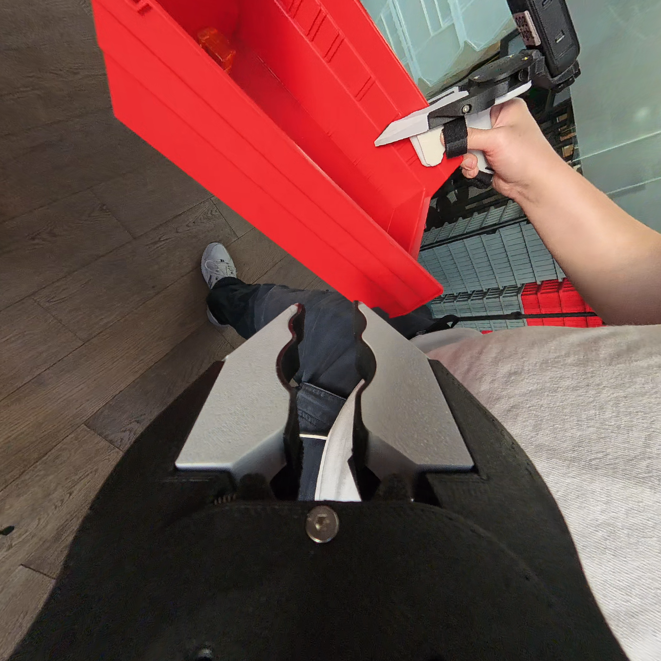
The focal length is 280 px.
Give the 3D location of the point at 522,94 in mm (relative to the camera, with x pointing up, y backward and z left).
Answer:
(1351, -1590, -1099)

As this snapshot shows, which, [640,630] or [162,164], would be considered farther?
[162,164]

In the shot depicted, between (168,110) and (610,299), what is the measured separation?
46.9 cm

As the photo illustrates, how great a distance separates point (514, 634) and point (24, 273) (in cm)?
107.7

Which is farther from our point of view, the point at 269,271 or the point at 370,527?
the point at 269,271

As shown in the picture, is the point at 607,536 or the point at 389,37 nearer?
the point at 607,536

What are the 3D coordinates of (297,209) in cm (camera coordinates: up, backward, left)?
(9.1, -20.8, 2.4)

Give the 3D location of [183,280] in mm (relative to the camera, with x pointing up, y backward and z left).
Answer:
(172, -959, 509)

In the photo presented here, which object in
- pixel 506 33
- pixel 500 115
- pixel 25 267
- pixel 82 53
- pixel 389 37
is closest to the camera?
pixel 500 115

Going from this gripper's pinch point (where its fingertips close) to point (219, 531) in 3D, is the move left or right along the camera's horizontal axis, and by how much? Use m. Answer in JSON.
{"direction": "left", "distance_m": 0.019}

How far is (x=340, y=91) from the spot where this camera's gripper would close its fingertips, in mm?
290

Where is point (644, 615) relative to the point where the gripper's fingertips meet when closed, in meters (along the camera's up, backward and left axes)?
(-0.152, 0.019, -0.152)

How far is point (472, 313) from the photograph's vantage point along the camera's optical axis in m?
1.852

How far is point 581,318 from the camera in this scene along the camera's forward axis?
1.449 m

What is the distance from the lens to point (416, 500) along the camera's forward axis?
0.065 meters

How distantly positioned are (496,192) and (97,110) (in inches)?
69.51

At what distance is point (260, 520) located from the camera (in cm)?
5.1

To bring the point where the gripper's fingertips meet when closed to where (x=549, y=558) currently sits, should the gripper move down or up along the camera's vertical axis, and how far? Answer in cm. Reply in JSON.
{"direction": "down", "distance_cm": 5.5}

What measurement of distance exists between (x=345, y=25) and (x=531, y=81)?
0.194 m

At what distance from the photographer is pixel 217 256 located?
956 millimetres

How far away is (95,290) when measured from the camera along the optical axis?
80.7 centimetres

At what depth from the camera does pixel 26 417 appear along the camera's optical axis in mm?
709

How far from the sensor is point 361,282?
254mm

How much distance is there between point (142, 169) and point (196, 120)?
3.167 feet

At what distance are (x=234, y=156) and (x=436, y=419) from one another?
0.202m

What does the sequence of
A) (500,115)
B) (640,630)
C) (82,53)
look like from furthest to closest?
(82,53) > (500,115) > (640,630)

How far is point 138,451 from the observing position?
2.63 inches
